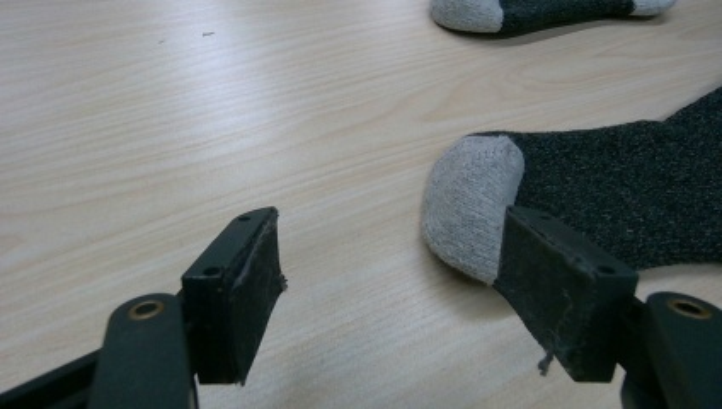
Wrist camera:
What's the distance to the point at (x=406, y=326) from the camera position?
Options: 13.9 cm | 20.5 cm
13.9 cm

What is the depth value of the point at (x=201, y=201)?
Options: 37.4 cm | 17.2 cm | 177.1 cm | 81.4 cm
17.2 cm

Relative to the point at (x=201, y=302), how far back does the point at (x=234, y=133) sit?
Options: 13.5 cm | 7.0 cm
13.5 cm

In this picture, how far from the camera is the point at (x=116, y=328)?
Options: 25.5 cm | 6.2 cm | 51.7 cm | 12.6 cm
6.2 cm

i need the depth for the point at (x=561, y=45)
Options: 74.1 cm | 28.5 cm | 17.7 cm | 46.0 cm
28.5 cm

Depth to the point at (x=213, y=89), please.
Options: 97.1 cm | 59.9 cm | 22.9 cm | 37.0 cm
22.9 cm

Find the real distance, not the image one, between the point at (x=406, y=326) and the point at (x=116, y=328).
Options: 19.6 cm | 10.0 cm
10.0 cm

